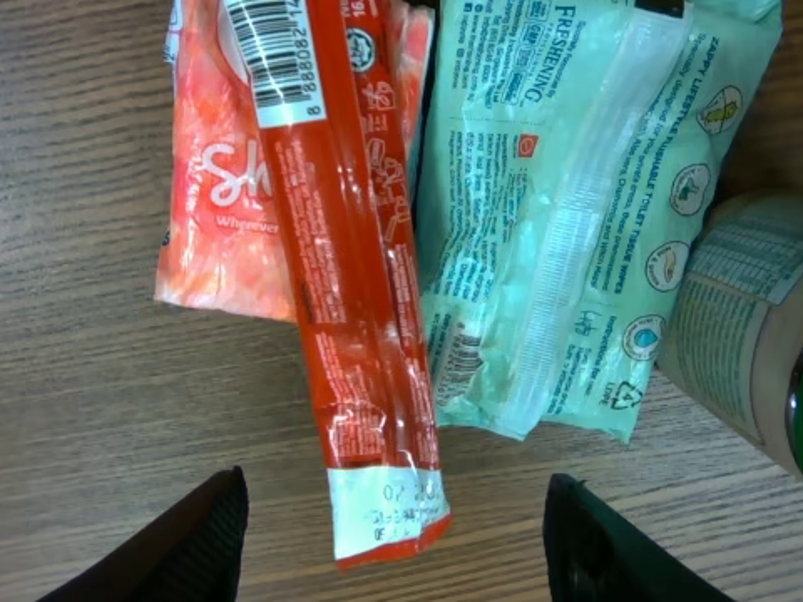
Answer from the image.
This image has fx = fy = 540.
Q: Turning the image 90 degrees clockwise, in which half would the green packet at 594,91 land, bottom or top?
A: bottom
Q: To slide the green packet at 594,91 away from the centre of the photo, which side of it should I push, right or left?
A: left
